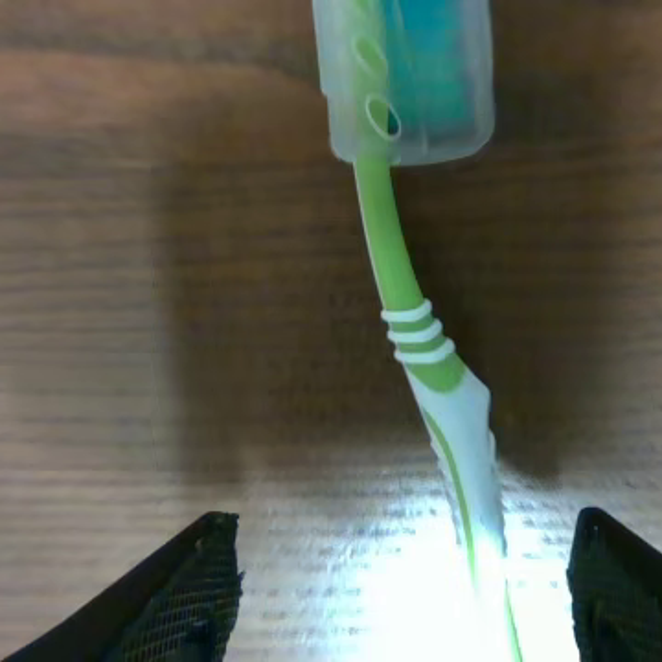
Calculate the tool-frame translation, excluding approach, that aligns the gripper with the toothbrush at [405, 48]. right: 3 mm and up: 71 mm
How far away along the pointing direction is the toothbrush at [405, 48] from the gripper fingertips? about 24 mm
